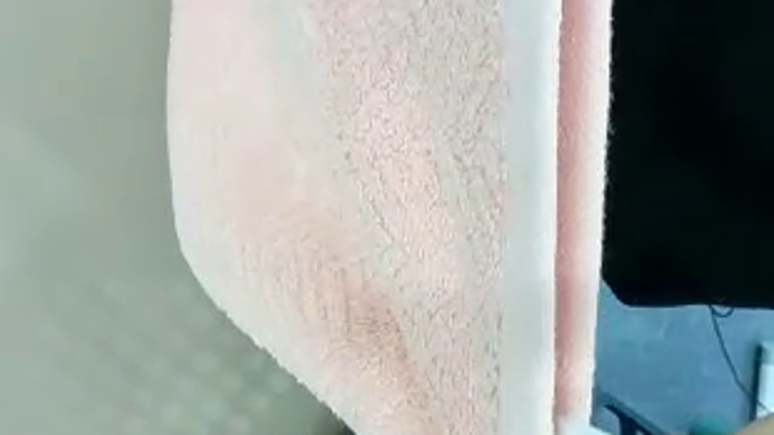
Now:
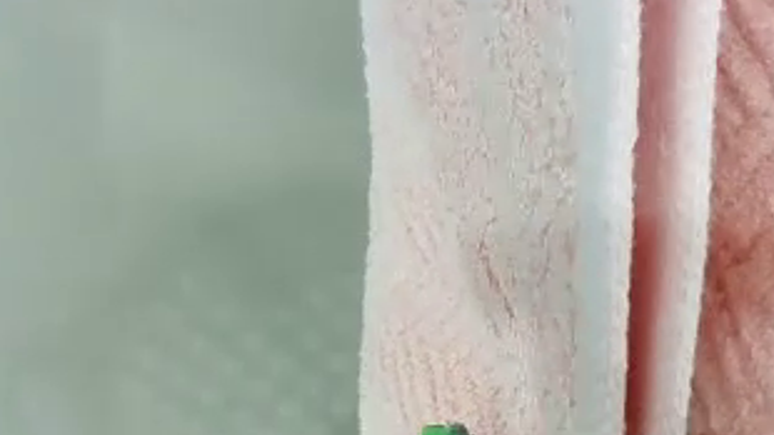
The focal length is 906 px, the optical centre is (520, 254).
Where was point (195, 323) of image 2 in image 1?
[94, 300]
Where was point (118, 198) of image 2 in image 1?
[22, 183]
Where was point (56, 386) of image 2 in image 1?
out of view
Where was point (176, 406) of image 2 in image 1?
[77, 380]
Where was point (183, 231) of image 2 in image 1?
[82, 213]
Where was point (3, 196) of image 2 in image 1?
out of view
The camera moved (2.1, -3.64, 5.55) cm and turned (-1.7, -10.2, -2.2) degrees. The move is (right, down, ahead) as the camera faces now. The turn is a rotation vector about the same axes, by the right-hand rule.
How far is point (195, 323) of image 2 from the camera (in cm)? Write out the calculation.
In image 1: (94, 300)
Lens distortion: too large to triangulate
Estimated depth ≈ 51.3 cm
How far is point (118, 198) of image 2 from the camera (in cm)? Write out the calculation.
In image 1: (22, 183)
Lens distortion: too large to triangulate
Estimated depth ≈ 48.5 cm
